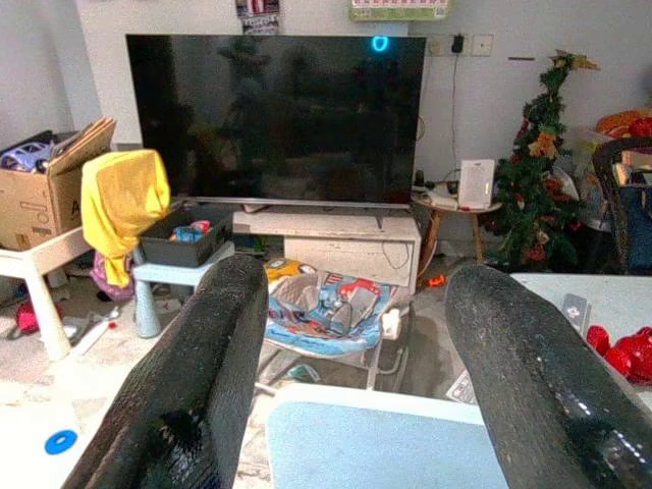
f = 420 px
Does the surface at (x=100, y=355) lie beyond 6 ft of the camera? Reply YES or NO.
NO
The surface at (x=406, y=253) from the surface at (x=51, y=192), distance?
roughly 3.8 ft
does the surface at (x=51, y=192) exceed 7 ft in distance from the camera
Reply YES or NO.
NO
